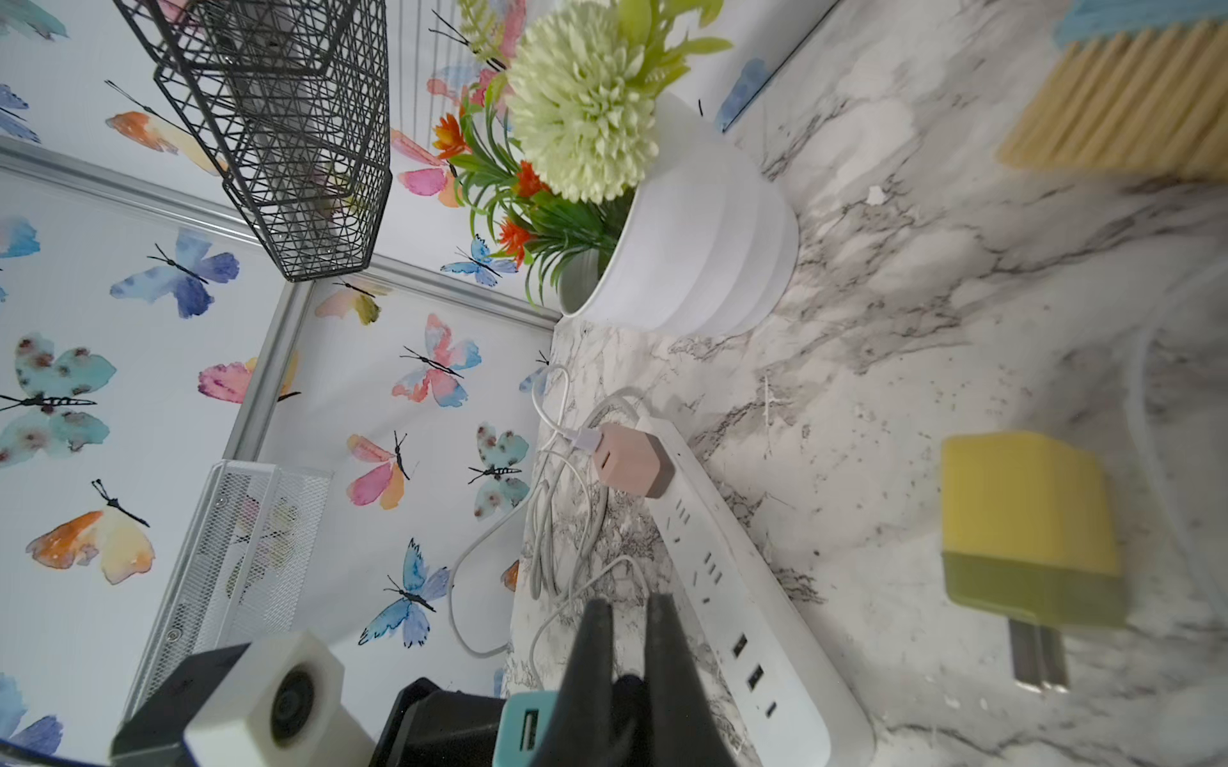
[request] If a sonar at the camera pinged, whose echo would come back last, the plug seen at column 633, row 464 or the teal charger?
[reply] The plug.
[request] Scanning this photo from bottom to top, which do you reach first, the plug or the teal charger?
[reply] The teal charger.
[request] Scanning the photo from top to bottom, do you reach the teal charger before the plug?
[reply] No.
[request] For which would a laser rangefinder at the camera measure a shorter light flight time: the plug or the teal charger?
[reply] The teal charger.
